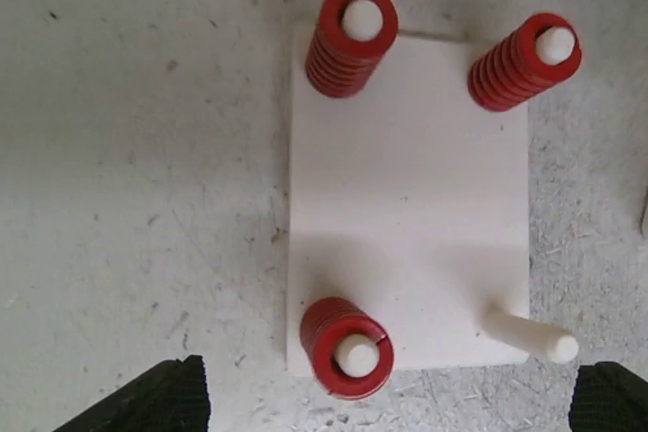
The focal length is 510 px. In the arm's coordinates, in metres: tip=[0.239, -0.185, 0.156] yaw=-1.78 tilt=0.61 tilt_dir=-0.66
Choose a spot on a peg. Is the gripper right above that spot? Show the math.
Peg: pixel (532, 336)
Spot straight below the gripper: (327, 331)
Offset right in the image: about 0.084 m
Offset up in the image: about -0.007 m
Image right, in the arm's axes = (cos(yaw), sin(yaw)) = (cos(-1.78), sin(-1.78)) = (-0.208, -0.978)
Image up, in the arm's axes = (-sin(yaw), cos(yaw)) = (0.978, -0.208)
Move = offset right * image right + offset up * image up = 0.084 * (-0.208, -0.978) + (-0.007) * (0.978, -0.208) = (-0.024, -0.081) m
New position = tip + move = (0.239, -0.185) + (-0.024, -0.081) = (0.215, -0.266) m
Distance to move = sqrt((-0.024)^2 + (-0.081)^2) = 0.084 m
Lined up (within 0.02 m)? 0.084 >= 0.02, so no
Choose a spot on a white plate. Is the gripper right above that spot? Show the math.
White plate: pixel (411, 219)
Spot straight below the gripper: (327, 331)
Offset right in the image: about 0.048 m
Offset up in the image: about 0.043 m
Image right, in the arm's axes = (cos(yaw), sin(yaw)) = (cos(-1.78), sin(-1.78)) = (-0.208, -0.978)
Image up, in the arm's axes = (-sin(yaw), cos(yaw)) = (0.978, -0.208)
Move = offset right * image right + offset up * image up = 0.048 * (-0.208, -0.978) + 0.043 * (0.978, -0.208) = (0.032, -0.056) m
New position = tip + move = (0.239, -0.185) + (0.032, -0.056) = (0.271, -0.241) m
Distance to move = sqrt(0.032^2 + (-0.056)^2) = 0.064 m
Lined up (within 0.02 m)? 0.064 >= 0.02, so no
